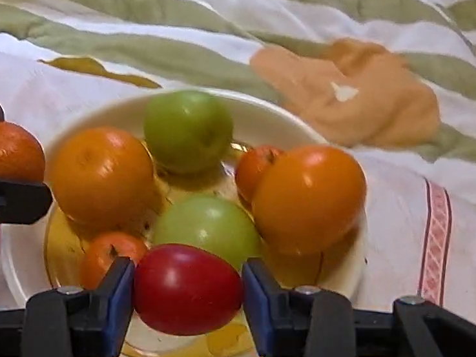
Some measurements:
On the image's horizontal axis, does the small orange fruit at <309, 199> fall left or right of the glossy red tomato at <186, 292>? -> right
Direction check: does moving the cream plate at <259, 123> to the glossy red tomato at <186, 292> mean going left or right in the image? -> left
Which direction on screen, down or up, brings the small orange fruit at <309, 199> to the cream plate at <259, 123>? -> up
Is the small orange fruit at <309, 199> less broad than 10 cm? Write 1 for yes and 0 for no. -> 1
